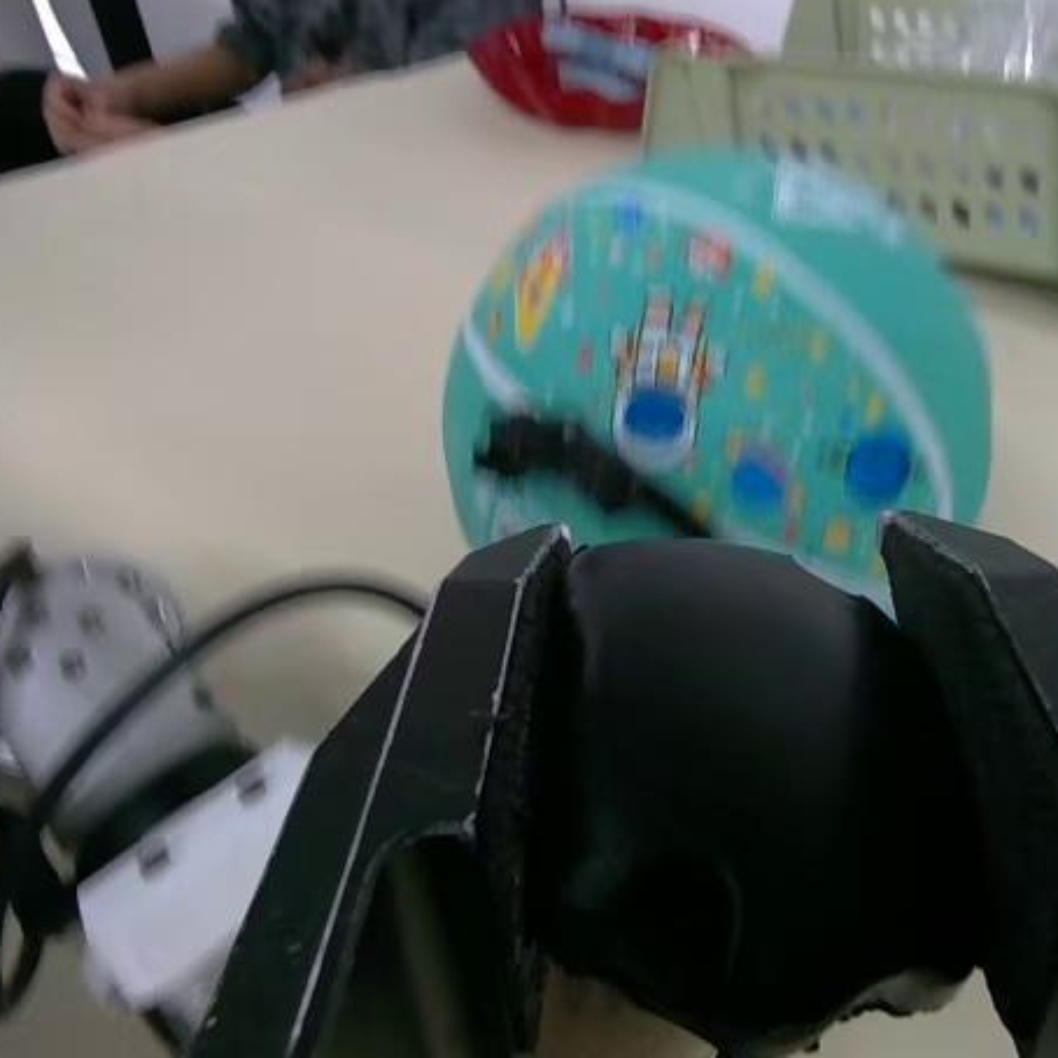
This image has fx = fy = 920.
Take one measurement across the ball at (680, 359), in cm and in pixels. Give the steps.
True size ~ 15.4 cm
Edges: (461, 331), (990, 399)
Size in pixels = sqrt((990 - 461)**2 + (399 - 331)**2) = 533 px
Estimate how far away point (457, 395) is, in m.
0.271
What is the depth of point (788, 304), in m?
0.228
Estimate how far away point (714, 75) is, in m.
0.508
